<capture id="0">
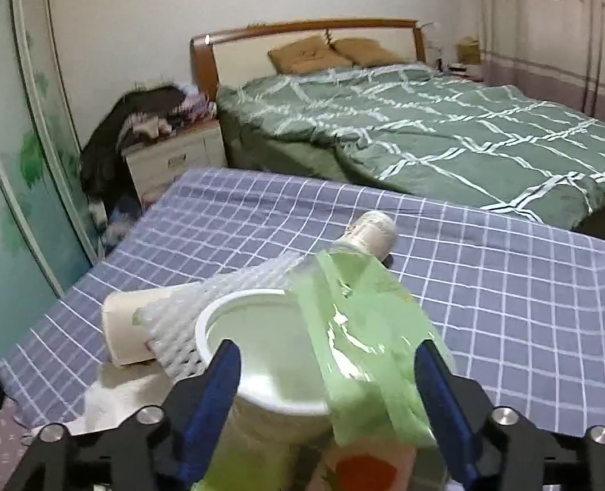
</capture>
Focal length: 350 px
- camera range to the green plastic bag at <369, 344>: 156 millimetres
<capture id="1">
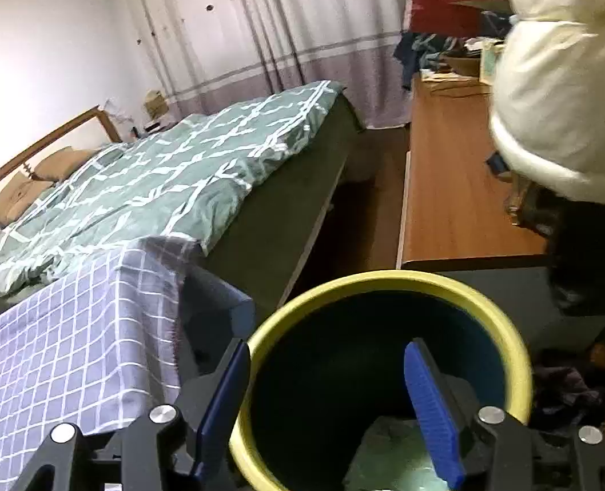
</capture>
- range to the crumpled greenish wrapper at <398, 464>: 358 millimetres
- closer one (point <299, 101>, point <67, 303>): point <67, 303>
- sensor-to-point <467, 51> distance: 1321 millimetres
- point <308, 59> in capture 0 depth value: 2096 millimetres
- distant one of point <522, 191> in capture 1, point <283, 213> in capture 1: point <283, 213> in capture 1
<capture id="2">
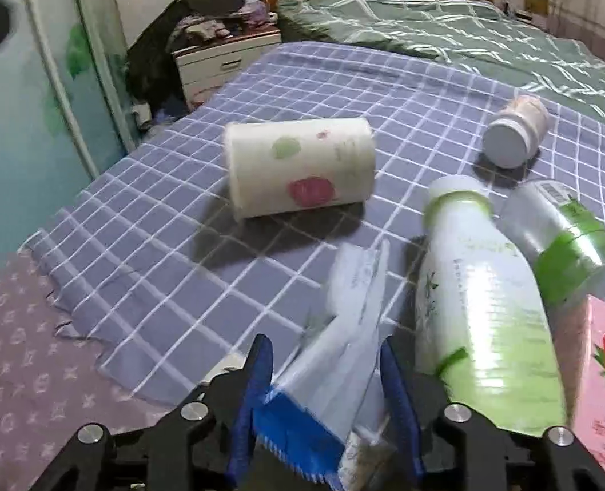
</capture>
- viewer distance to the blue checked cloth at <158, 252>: 217 millimetres
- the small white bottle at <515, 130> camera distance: 224 millimetres
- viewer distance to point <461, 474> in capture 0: 61 millimetres
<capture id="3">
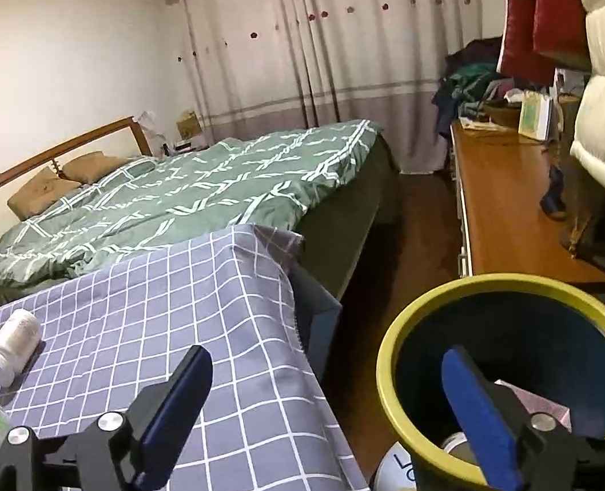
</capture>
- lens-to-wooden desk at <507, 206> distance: 743 millimetres
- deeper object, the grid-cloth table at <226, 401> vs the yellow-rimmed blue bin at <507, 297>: the yellow-rimmed blue bin
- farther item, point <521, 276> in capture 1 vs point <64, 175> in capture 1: point <64, 175> in capture 1
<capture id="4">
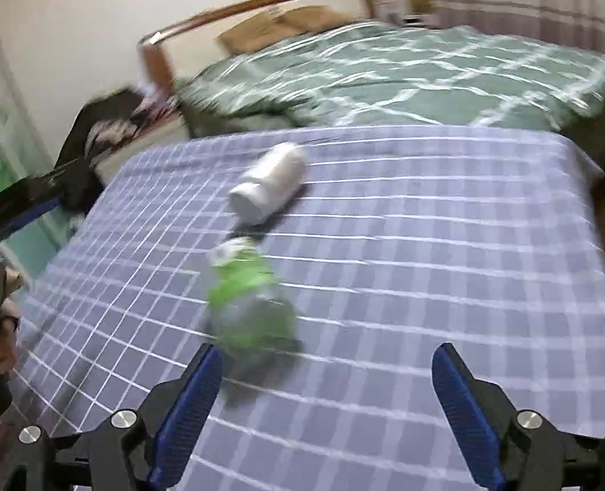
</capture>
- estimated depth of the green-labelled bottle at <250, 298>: 192 millimetres
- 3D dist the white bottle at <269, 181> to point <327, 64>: 1497 millimetres
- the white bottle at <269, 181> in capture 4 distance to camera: 310 millimetres
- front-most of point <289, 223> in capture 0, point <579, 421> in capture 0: point <579, 421> in capture 0
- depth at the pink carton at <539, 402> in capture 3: 268 millimetres
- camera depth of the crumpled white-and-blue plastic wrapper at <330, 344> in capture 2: 117 millimetres
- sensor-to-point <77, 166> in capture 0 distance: 1745 millimetres
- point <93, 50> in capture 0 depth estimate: 1657 millimetres
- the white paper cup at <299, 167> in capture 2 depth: 192 millimetres
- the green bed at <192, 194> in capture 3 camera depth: 1359 millimetres
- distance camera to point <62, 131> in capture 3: 2177 millimetres
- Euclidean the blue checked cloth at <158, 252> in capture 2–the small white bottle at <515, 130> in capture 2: 274 millimetres
